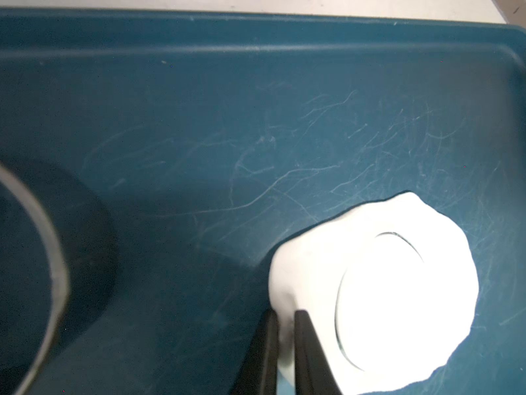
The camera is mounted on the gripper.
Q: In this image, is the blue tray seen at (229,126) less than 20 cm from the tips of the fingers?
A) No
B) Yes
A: B) Yes
